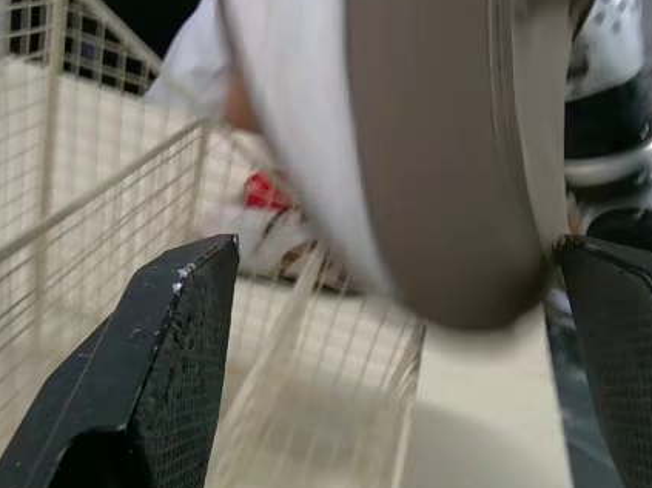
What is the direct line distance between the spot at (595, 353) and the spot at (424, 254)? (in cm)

roughly 2.9 cm

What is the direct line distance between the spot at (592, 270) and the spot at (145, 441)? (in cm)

roughly 6.7 cm

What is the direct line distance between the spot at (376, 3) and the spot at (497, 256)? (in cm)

roughly 4.2 cm

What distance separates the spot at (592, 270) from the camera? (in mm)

roughly 90 mm

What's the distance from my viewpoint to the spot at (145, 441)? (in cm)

roughly 6.2 cm

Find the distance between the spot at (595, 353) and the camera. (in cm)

roughly 8.9 cm

